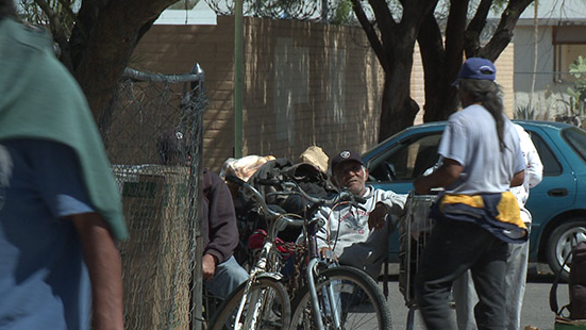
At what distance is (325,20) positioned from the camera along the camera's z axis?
104 feet

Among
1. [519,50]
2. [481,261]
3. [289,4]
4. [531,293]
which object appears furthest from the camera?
[519,50]

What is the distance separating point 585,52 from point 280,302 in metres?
67.5

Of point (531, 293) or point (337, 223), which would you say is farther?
point (531, 293)

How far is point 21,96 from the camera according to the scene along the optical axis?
4.25 m

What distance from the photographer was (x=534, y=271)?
771 inches

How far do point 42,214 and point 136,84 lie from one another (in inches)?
319

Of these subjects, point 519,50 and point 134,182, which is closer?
point 134,182

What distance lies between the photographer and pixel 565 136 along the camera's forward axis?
1821 centimetres

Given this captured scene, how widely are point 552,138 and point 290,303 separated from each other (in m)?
7.32

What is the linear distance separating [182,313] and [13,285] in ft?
23.7

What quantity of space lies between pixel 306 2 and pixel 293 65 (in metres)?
1.61

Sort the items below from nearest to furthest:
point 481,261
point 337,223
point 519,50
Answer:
point 481,261
point 337,223
point 519,50

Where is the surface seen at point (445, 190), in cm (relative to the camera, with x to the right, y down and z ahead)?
(78, 13, 1001)

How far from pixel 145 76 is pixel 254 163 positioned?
4128 mm

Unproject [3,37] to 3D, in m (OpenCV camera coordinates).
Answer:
(-0.65, -0.28, 4.38)

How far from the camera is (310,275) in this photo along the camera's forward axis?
35.2 feet

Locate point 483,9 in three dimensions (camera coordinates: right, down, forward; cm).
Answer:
(278, -228, 2865)

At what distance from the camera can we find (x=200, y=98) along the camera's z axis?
1132 cm

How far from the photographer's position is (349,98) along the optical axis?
116ft

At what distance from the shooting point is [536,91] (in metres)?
71.1

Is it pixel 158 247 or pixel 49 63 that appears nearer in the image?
pixel 49 63

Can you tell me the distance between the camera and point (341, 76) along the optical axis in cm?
3440
